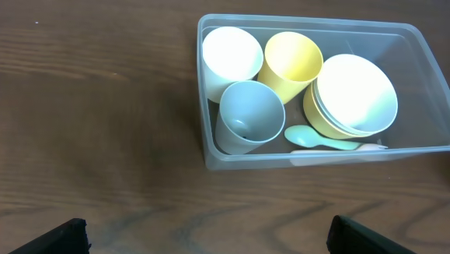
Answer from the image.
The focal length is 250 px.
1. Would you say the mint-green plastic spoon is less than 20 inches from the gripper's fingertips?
yep
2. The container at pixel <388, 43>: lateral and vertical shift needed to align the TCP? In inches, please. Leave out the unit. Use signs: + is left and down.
(-10.6, -1.5)
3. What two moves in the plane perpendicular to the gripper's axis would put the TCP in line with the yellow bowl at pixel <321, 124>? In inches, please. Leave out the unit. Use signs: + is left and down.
(-6.5, 2.4)
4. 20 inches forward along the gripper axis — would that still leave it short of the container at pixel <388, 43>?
nope
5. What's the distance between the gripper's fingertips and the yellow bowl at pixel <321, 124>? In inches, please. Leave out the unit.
12.1
